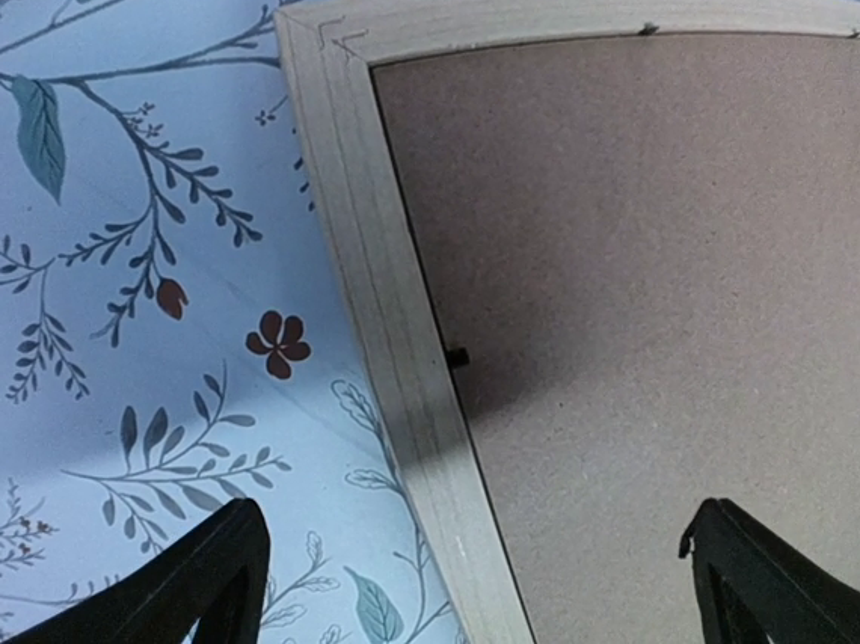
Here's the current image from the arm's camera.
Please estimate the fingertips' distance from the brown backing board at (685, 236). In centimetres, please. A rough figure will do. 10 centimetres.
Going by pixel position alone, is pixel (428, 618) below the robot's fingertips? Yes.
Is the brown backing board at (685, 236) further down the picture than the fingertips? No.
